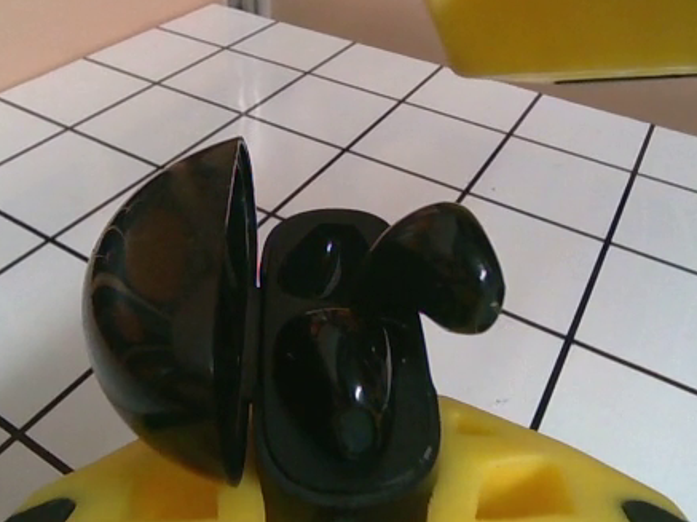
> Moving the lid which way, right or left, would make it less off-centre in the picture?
Right.
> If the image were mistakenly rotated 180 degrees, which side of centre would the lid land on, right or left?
Right.
